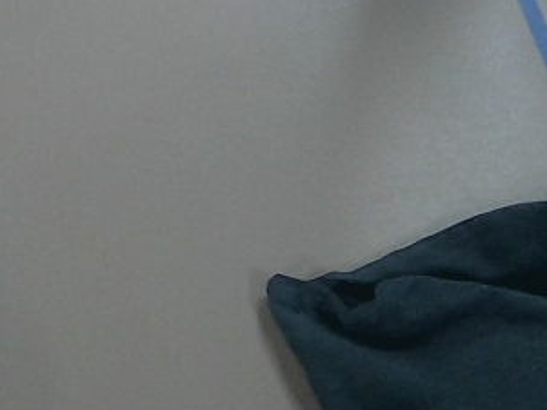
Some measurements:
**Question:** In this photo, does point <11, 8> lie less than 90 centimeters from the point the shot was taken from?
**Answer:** Yes

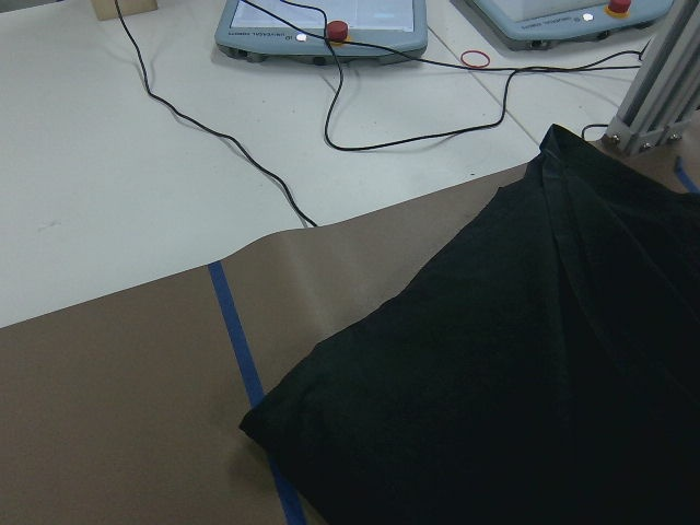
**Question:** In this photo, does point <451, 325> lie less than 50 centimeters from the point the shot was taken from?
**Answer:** Yes

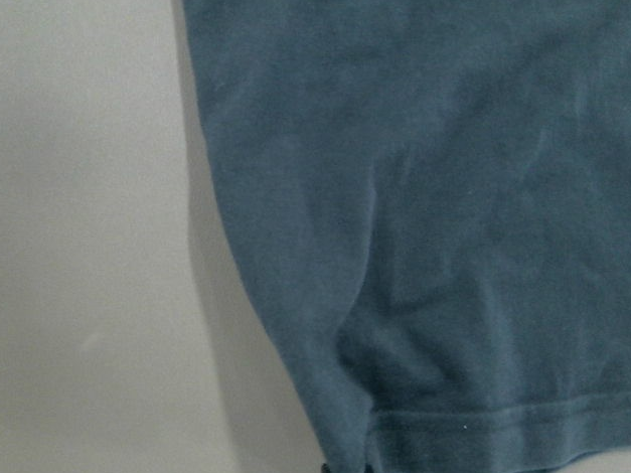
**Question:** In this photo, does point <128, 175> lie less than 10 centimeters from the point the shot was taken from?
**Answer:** No

